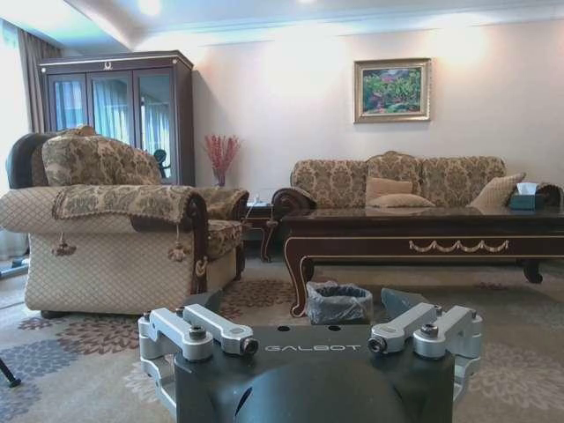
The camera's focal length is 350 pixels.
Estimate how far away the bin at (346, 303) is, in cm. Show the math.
Physical size ≈ 23.1 cm
Opposite edges: (307, 303), (373, 303)
Size in pixels = 373 − 307 = 66 px
Depth = focal length × physical size ÷ size in pixels = 350 × 23.1 ÷ 66 = 122.5 cm
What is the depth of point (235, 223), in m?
2.252
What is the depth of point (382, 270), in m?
2.791
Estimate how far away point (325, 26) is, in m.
3.759
